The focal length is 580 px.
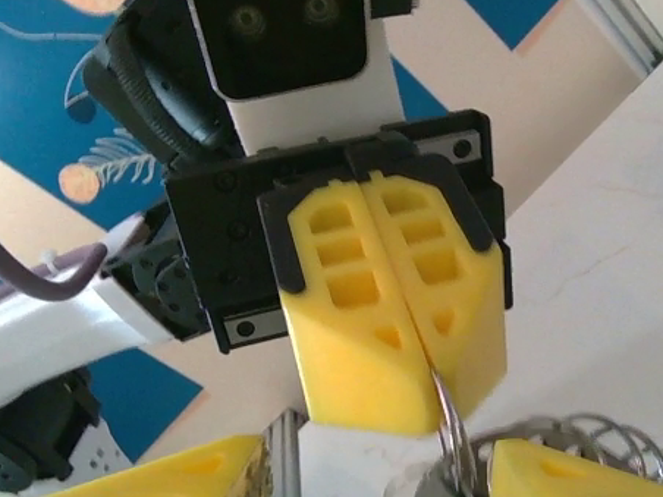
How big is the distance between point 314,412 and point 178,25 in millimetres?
155

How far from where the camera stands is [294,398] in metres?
0.905

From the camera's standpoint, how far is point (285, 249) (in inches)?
5.22

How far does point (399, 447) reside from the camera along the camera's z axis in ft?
2.065

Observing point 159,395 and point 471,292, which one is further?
point 159,395

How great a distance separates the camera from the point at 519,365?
1.826 feet

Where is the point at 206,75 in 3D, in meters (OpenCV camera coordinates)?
(-0.048, -0.066, 0.225)

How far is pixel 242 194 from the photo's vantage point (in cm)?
16.6

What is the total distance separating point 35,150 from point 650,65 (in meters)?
0.787

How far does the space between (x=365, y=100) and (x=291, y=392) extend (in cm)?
78.3

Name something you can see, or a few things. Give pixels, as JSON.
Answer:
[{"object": "silvery coil", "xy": [610, 447]}, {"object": "keyring", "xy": [446, 418]}]

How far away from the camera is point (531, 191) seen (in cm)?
80.4

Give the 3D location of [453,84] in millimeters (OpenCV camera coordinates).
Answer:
(159, -212, 739)

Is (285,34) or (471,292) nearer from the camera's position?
(471,292)

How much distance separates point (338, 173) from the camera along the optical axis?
0.159 metres

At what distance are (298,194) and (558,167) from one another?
2.153ft

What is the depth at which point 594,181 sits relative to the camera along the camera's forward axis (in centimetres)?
64.2

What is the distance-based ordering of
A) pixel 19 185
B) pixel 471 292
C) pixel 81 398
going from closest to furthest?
pixel 471 292 → pixel 81 398 → pixel 19 185
